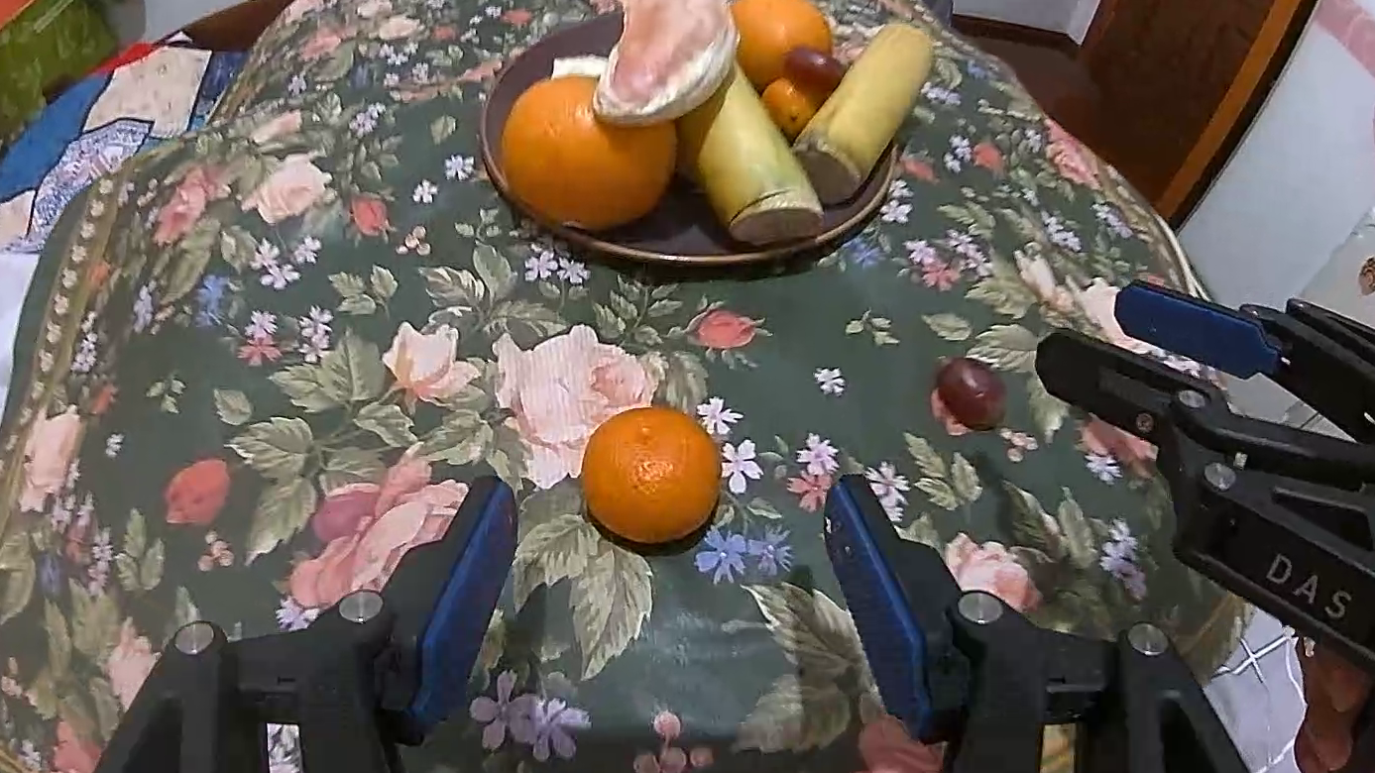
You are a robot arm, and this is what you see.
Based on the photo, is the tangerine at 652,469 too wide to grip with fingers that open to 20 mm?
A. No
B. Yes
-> B
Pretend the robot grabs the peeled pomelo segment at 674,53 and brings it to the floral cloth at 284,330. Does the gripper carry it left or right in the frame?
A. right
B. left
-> B
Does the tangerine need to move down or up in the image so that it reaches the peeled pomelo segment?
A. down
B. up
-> B
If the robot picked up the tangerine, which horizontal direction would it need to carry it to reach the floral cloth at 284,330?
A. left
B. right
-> A
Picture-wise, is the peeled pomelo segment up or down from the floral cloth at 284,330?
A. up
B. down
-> A
